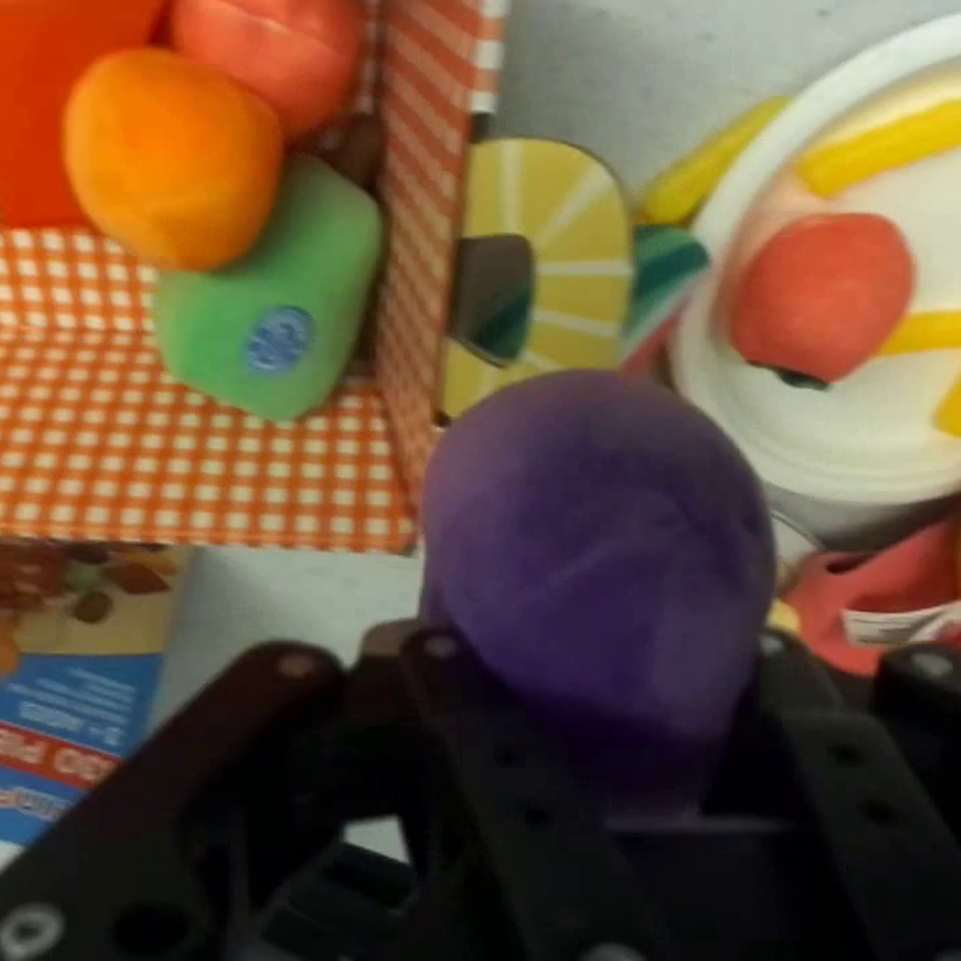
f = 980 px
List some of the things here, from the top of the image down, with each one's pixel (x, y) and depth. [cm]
orange plush fruit: [170, 156]; 23.7 cm
yellow toy french fry: [676, 195]; 31.8 cm
red plush fruit: [825, 292]; 29.8 cm

